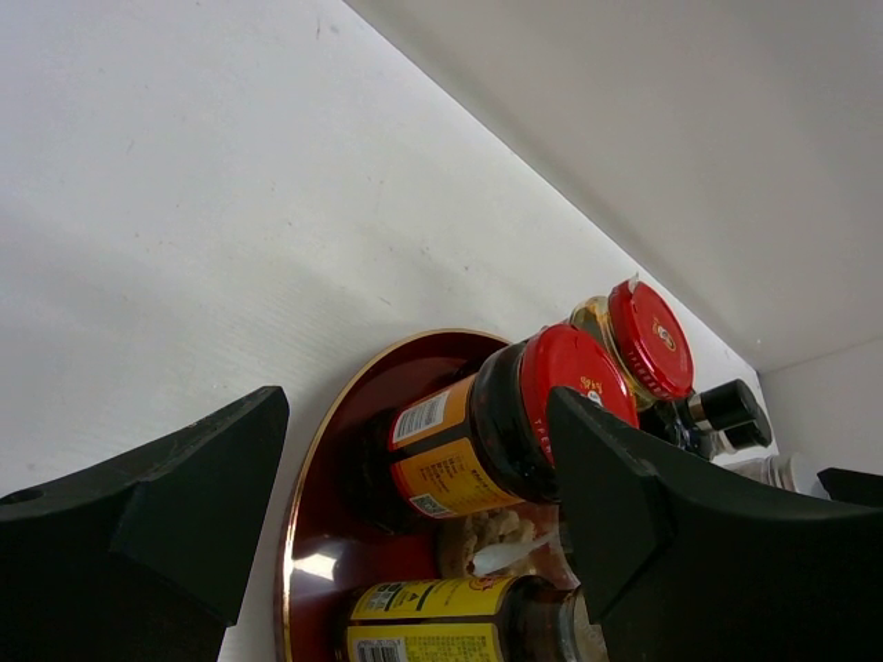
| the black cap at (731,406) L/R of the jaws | right |
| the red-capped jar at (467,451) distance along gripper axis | 1.7 cm |
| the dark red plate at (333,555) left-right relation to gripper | left |
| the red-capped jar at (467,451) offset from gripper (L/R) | right by 1.9 cm |
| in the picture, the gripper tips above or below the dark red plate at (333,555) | above |
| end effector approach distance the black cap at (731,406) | 8.0 cm |
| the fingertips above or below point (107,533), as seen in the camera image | above |
